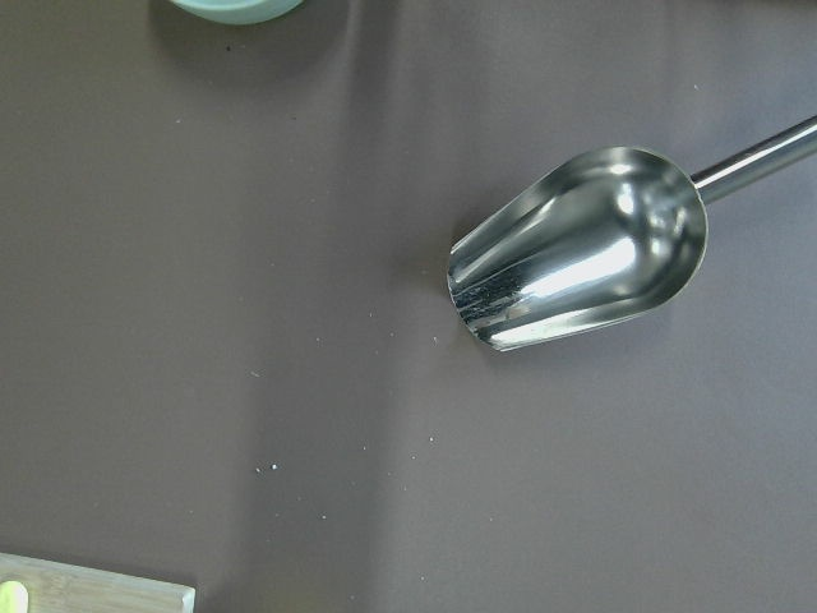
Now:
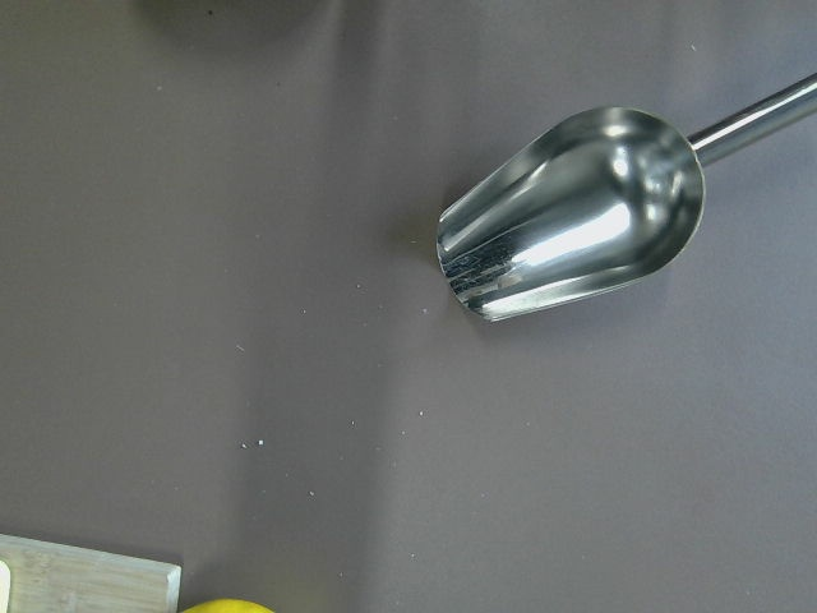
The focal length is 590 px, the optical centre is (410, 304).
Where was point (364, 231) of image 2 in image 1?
[376, 261]
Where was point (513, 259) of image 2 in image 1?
[522, 291]
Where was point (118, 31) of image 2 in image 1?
[138, 65]
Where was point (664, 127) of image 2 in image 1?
[668, 166]
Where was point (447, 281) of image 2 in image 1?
[457, 311]
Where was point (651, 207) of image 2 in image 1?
[655, 242]
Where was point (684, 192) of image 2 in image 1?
[688, 228]
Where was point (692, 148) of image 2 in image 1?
[695, 187]
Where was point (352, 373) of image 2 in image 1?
[364, 399]
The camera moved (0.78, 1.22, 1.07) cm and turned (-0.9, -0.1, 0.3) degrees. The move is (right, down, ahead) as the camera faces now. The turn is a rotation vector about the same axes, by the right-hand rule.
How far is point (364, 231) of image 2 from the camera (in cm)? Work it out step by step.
In image 1: (376, 261)
Lens distortion: small
With the camera's turn undone = (376, 261) rotated by (0.9, 0.1, -0.3) degrees = (377, 252)
Disparity in y = 252 - 231 = 21 px
Pixels from centre = 252 - 304 = -52 px
Depth = (focal length * move down - pixels from centre * move ahead) / disparity = (590 * 1.22 - (-52) * 1.07) / 21 = (719.8 - (-55.64)) / 21 = 775.44 / 21 = 36.9 cm
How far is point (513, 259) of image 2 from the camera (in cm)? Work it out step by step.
In image 1: (522, 291)
Lens distortion: small
With the camera's turn undone = (522, 291) rotated by (0.9, 0.1, -0.3) degrees = (523, 281)
Disparity in y = 281 - 259 = 22 px
Pixels from centre = 281 - 304 = -23 px
Depth = (focal length * move down - pixels from centre * move ahead) / disparity = (590 * 1.22 - (-23) * 1.07) / 22 = (719.8 - (-24.61)) / 22 = 744.41 / 22 = 33.8 cm
